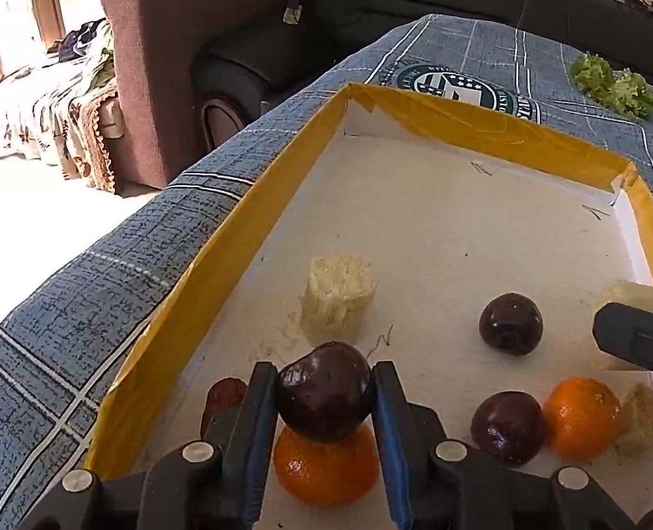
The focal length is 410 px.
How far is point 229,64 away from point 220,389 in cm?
121.5

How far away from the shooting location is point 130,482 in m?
0.069

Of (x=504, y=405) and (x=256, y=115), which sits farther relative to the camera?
(x=256, y=115)

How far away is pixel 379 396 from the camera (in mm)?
98

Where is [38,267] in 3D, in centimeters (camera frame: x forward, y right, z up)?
(118.3, -102.6, -0.6)

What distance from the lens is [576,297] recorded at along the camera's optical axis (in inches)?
7.59

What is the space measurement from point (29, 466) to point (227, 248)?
0.128 m

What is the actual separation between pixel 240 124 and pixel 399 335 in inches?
48.39

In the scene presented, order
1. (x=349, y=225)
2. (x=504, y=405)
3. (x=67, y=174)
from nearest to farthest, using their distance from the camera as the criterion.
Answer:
(x=504, y=405), (x=349, y=225), (x=67, y=174)

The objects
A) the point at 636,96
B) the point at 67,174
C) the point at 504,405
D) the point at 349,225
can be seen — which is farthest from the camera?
the point at 67,174

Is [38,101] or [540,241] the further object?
[38,101]

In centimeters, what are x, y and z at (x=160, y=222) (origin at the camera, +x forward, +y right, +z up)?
(21.2, -9.2, 2.4)

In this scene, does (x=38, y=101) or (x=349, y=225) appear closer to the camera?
(x=349, y=225)

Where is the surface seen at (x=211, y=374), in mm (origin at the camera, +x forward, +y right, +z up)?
(155, -46, -44)

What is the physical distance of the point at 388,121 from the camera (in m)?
0.280

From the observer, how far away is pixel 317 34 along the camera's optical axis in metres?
1.338

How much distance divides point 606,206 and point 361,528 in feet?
0.900

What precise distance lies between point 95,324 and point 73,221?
1.479 m

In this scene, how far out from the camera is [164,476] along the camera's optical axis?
6.6cm

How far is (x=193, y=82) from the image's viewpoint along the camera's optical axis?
121.0 cm

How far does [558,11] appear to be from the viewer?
1.040 meters

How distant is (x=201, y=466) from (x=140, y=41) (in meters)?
1.250

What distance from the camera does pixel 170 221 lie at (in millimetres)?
213
